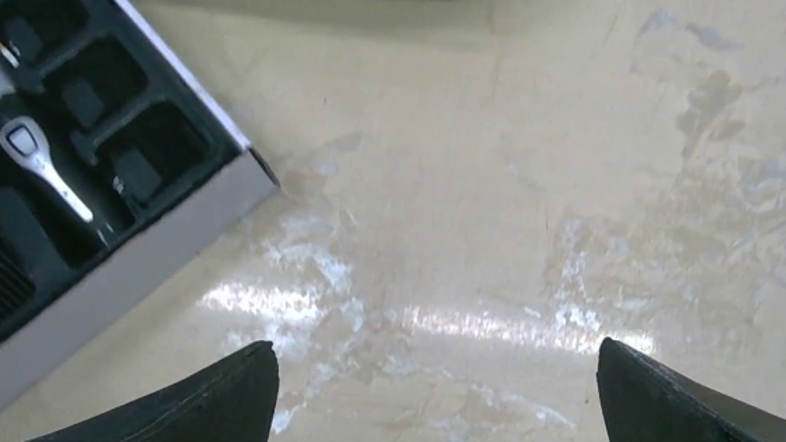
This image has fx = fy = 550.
> If the black hair clipper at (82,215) must leave the photo by the nearest side, which way does it travel, left or right?
Left
> If the camera had to face the black hair clipper squarely, which way would it rotate, left or right?
Left
